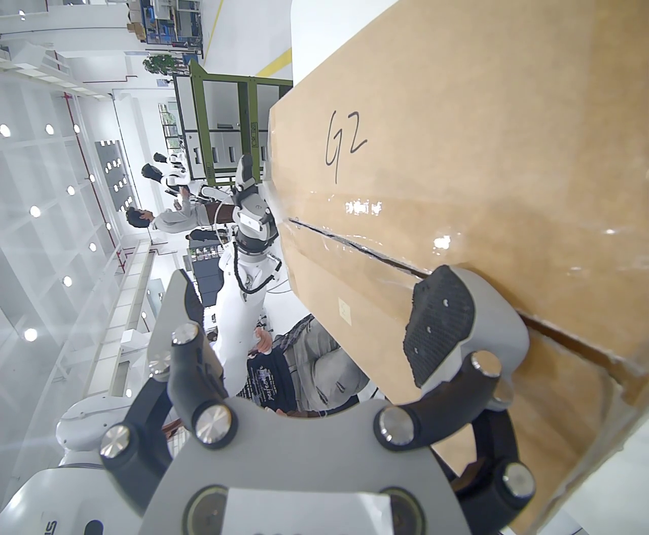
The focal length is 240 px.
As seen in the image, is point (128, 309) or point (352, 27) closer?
point (352, 27)

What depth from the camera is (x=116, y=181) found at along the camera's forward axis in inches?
238.19

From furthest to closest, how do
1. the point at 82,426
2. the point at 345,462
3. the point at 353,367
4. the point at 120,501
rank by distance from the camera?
the point at 353,367, the point at 82,426, the point at 120,501, the point at 345,462

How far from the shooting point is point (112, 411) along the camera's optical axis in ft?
1.508

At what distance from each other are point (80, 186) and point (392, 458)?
29.176 feet

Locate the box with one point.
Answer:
(457, 151)

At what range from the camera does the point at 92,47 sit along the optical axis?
4313 mm

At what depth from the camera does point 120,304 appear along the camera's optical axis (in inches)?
252.11

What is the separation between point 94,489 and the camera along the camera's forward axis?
31.7cm

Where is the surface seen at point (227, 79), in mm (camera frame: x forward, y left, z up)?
(1336, 508, 1033)

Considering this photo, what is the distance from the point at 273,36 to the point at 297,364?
8.699 ft

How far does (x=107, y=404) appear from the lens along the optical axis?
0.474 m

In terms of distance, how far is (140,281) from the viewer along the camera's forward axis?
254.94 inches

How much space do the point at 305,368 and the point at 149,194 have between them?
701.1 cm

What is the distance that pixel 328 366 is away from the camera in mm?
972

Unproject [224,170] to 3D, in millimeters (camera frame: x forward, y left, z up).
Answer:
(1902, 725, 704)

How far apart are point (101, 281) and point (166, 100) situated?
496.1cm

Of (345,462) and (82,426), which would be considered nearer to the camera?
(345,462)
